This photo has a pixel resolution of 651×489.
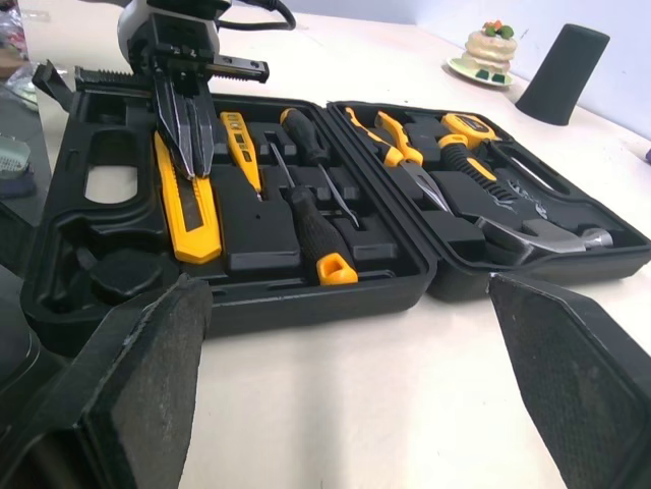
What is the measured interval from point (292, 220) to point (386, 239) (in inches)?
2.29

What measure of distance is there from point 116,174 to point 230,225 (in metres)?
0.099

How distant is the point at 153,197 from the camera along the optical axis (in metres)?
0.221

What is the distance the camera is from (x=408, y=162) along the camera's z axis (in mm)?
335

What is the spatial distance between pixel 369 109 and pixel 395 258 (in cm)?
20.9

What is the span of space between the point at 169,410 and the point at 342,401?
0.128 m

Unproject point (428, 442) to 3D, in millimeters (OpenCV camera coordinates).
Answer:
(46, 88, 179)

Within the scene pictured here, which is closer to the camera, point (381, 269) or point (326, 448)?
point (326, 448)

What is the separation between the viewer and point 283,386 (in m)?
0.185

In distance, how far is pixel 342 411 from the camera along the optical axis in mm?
182

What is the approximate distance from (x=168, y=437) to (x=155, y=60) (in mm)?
241

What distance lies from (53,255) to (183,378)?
0.132 metres

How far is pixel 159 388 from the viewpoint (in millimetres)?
66

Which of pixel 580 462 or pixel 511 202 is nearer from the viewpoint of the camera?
pixel 580 462

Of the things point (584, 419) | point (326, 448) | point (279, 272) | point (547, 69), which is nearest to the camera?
point (584, 419)

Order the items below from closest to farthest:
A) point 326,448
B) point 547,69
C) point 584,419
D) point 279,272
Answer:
point 584,419 < point 326,448 < point 279,272 < point 547,69

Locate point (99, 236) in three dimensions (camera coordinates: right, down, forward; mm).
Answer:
(-111, -4, 197)

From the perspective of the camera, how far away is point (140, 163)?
23.9 cm

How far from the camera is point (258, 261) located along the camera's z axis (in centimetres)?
21.1

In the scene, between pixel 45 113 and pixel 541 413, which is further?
pixel 45 113

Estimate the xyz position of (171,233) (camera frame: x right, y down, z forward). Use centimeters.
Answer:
(-8.1, -0.6, 21.2)

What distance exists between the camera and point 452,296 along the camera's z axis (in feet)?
0.797

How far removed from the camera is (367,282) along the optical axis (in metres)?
0.210
